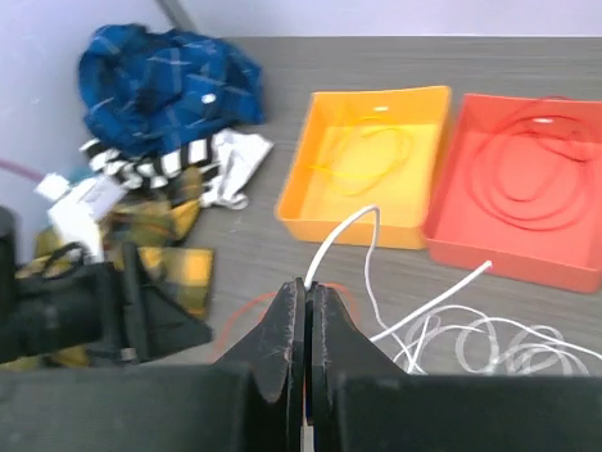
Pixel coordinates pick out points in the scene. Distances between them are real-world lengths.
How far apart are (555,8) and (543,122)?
18.1 cm

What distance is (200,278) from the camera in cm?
66.2

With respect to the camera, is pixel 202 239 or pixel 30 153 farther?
pixel 30 153

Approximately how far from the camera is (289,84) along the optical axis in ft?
2.679

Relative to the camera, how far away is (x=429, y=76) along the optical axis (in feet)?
2.352

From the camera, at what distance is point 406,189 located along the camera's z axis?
24.81 inches

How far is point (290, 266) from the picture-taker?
0.635 metres

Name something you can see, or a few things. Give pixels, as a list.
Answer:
- white cable (329, 240)

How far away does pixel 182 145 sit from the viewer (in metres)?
0.727

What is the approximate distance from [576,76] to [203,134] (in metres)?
0.511

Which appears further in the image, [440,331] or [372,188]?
[372,188]

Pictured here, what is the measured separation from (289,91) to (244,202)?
214 millimetres

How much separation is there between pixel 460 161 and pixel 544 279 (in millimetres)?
188

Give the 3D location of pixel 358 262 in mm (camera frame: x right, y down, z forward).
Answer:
(70, 44, 604)

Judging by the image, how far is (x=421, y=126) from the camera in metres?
0.670

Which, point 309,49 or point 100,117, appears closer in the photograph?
point 100,117

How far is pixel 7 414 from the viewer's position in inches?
1.31

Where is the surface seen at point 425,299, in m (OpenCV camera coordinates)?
(0.138, 0.082, 0.549)
